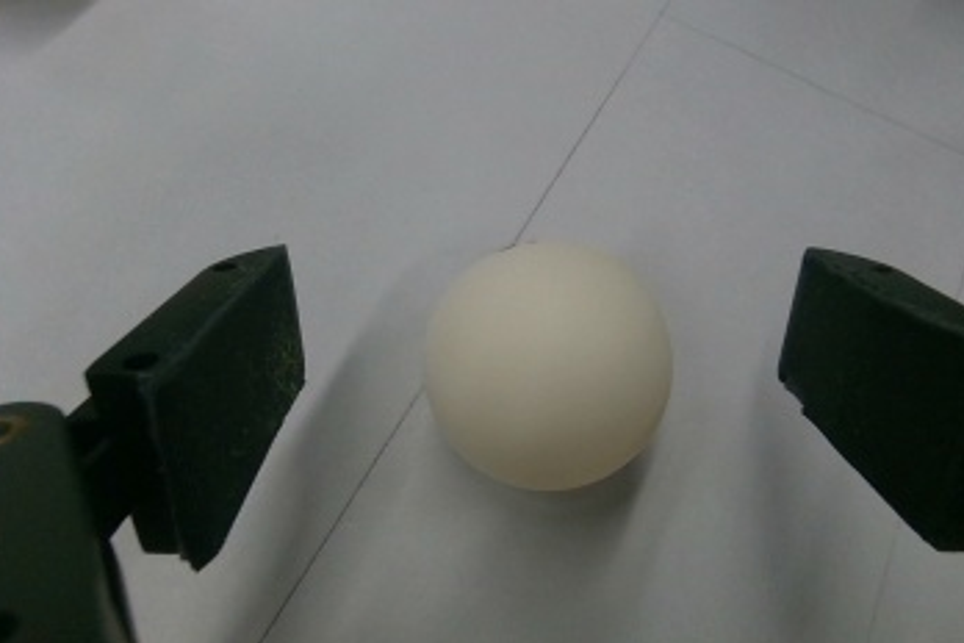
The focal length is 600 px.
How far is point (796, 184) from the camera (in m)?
0.14
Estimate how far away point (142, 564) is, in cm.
10.0
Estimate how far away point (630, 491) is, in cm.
11.2
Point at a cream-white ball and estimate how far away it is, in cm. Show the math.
Position in the image: (547, 367)
Edge pixels: (549, 242), (549, 489)
Apparent size = 489 - 242 = 247 px
Actual size ~ 3.7 cm
Depth = focal length * actual size / apparent size = 600 * 3.7 / 247 = 9.0 cm
